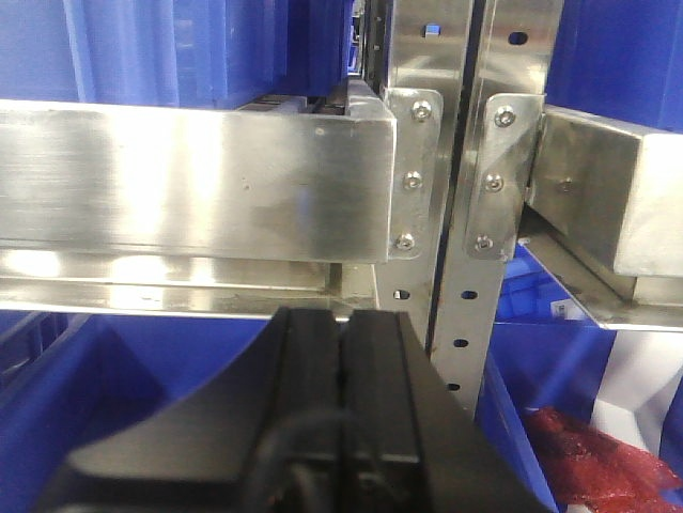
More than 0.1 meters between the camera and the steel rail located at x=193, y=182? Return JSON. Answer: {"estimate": true}
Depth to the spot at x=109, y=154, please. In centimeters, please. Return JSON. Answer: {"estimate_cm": 23.0}
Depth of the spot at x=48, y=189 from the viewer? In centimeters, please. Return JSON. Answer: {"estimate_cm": 23.8}
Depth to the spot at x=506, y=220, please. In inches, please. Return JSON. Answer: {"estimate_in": 14.7}
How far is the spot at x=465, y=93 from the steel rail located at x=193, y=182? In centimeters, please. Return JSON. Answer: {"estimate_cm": 20.6}
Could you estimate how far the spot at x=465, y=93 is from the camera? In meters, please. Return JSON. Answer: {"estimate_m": 0.355}
